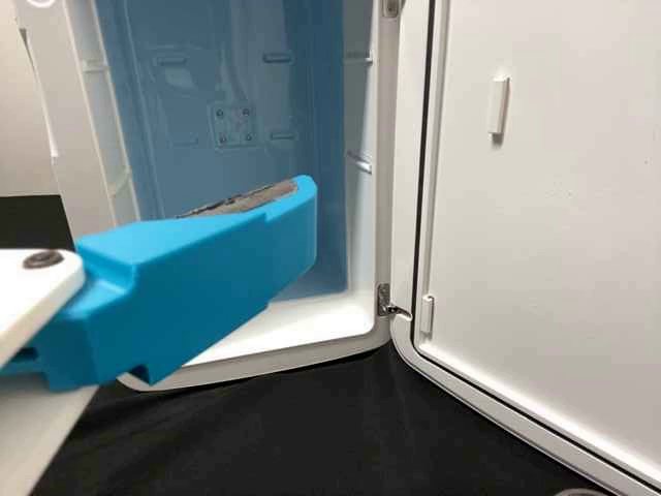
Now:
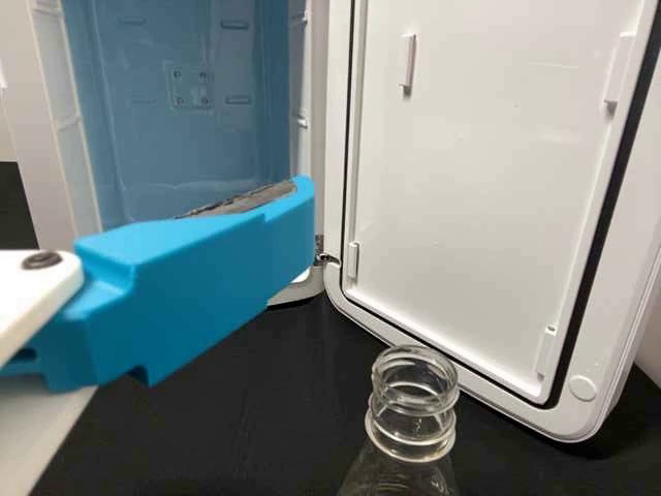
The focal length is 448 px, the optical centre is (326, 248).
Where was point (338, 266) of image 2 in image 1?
[408, 319]
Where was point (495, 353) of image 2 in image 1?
[611, 432]
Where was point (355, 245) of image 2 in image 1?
[430, 299]
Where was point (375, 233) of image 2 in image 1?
[454, 287]
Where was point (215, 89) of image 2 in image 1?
[258, 125]
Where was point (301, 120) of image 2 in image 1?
[362, 163]
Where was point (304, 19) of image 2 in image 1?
[368, 59]
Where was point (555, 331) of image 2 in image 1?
out of view
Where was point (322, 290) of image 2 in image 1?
[388, 342]
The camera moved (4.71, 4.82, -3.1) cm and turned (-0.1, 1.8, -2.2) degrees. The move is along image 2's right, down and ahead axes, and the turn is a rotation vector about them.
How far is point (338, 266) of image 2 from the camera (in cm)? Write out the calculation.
In image 1: (408, 319)
Lens distortion: small
Without the rotation = (408, 319) rotated by (0.1, -1.8, 2.2) degrees = (391, 321)
Parallax in y = 321 - 266 = 55 px
Pixels from centre = 321 - 248 = 73 px
Depth = (focal length * move down - pixels from centre * move ahead) / parallax = (448 * 4.82 - 73 * (-3.1)) / 55 = (2159.36 - (-226.3)) / 55 = 2385.66 / 55 = 43.4 cm
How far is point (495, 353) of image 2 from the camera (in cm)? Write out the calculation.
In image 1: (611, 432)
Lens distortion: small
Without the rotation = (611, 432) rotated by (0.1, -1.8, 2.2) degrees = (584, 438)
Parallax in x = 584 - 495 = 89 px
Pixels from centre = 584 - 326 = 258 px
Depth = (focal length * move right - pixels from centre * move ahead) / parallax = (448 * 4.71 - 258 * (-3.1)) / 89 = (2110.08 - (-799.8)) / 89 = 2909.88 / 89 = 32.7 cm
